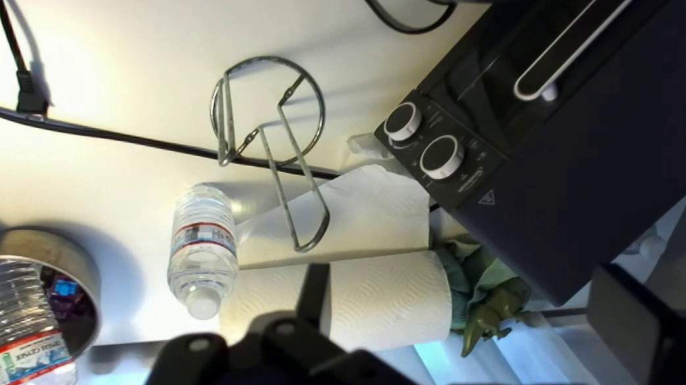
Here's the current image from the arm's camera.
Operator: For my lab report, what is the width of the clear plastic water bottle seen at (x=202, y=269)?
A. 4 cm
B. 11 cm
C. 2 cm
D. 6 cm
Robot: D
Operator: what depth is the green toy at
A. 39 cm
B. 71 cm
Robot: B
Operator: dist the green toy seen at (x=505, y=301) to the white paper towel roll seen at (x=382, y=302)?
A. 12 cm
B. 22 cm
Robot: B
